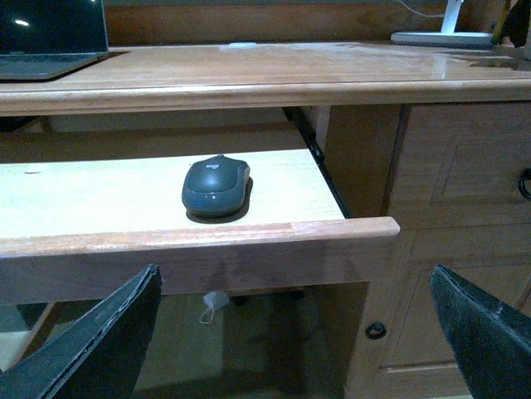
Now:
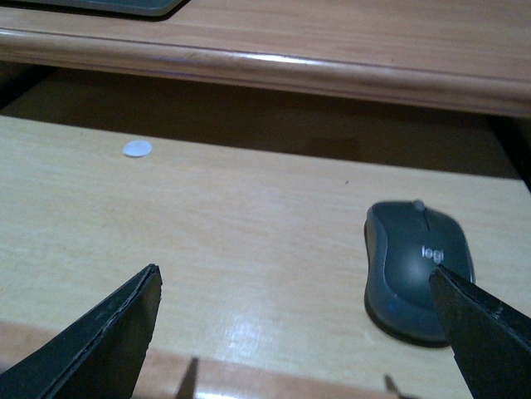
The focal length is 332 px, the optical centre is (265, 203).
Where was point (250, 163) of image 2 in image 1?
[121, 164]
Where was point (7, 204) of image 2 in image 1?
out of view
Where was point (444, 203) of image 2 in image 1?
[252, 163]
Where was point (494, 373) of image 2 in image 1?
on the gripper
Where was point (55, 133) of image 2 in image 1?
out of view
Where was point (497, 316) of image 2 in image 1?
on the gripper
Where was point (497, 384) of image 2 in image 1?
on the gripper
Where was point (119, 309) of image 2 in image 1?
on the gripper
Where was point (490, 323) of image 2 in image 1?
on the gripper
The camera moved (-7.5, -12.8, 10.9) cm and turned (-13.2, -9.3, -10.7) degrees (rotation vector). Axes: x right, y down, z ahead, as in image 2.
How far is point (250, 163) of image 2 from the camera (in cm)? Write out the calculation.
Match in image 1: (121, 164)
Lens distortion: small
Without the rotation = (121, 164) rotated by (13.2, 9.3, 10.7) degrees = (191, 66)
Shift in y = 66 − 163 = -97 px
Pixels from centre = 66 − 203 = -137 px
Depth = (focal length × move down − pixels from centre × move ahead) / shift = (332 × (-12.8) − (-137) × 10.9) / (-97) = (-4249.6 − (-1493.3)) / (-97) = -2756.3 / (-97) = 28.4 cm
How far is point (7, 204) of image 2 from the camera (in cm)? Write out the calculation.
Match in image 1: out of view, so can't triangulate
Estimated depth ≈ 24.1 cm
